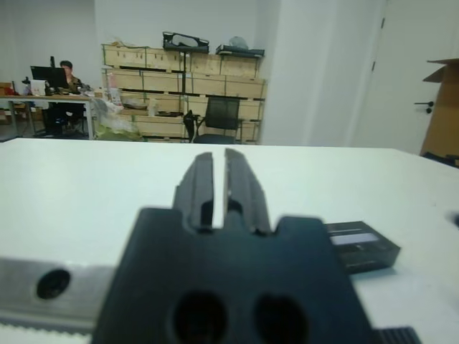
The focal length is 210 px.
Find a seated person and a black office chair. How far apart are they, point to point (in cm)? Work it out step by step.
Seated person: pixel (67, 72), depth ≈ 269.6 cm
Black office chair: pixel (220, 119), depth ≈ 244.6 cm
Offset across the image ≈ 208.7 cm
Depth offset = 269.6 - 244.6 = 25.0 cm
Total distance = √(offset across the image² + depth offset²) = √(208.7² + 25.0²) = 210.2 cm
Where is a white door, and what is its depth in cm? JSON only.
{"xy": [419, 72], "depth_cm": 198.5}
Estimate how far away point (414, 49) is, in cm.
201.4
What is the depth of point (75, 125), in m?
3.06
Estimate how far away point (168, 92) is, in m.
2.61
